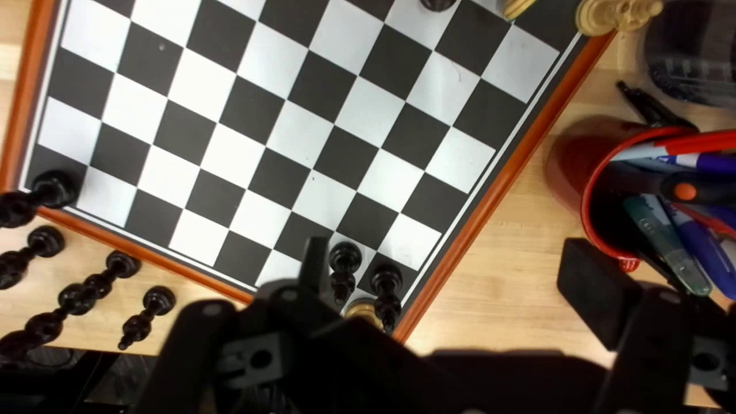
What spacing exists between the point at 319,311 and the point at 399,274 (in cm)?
25.5

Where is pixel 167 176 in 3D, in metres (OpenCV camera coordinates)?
(-0.161, -0.025, 0.337)

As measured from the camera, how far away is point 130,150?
0.330 metres

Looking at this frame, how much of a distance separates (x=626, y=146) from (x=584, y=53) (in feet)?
0.267

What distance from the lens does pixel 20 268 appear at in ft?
1.098

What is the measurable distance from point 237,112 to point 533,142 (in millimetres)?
226

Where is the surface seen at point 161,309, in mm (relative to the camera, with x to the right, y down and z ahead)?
(-194, 95, 392)

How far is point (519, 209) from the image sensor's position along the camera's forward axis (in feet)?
1.173

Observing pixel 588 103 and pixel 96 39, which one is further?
pixel 588 103

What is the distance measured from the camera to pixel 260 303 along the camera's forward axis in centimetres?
11.6

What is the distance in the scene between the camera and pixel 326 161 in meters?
0.329

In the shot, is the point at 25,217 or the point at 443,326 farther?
the point at 443,326

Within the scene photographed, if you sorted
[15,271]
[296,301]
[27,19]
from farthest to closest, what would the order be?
[15,271], [27,19], [296,301]

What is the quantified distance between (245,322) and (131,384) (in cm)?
202.1

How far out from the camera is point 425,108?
0.312 meters

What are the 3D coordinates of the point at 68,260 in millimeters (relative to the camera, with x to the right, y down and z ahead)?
(-270, 47, 379)

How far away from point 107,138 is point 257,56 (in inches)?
5.38

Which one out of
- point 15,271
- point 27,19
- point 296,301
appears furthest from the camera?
point 15,271

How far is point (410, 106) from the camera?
31.2 centimetres

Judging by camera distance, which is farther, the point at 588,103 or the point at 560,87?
the point at 588,103

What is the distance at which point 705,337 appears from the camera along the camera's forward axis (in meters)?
0.109

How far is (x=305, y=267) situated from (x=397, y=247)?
0.225 m

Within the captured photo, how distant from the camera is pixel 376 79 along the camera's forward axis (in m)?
0.306
